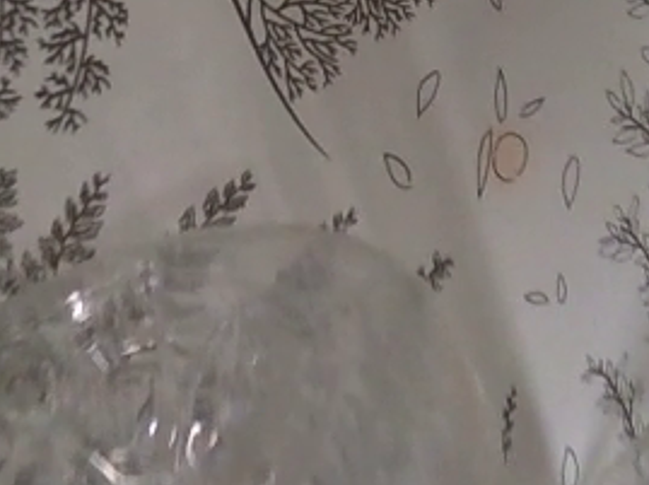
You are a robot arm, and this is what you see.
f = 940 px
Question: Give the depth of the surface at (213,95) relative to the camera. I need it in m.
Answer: 0.123 metres

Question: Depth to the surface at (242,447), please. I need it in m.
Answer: 0.121 metres

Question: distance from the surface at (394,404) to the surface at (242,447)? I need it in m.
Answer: 0.027 metres

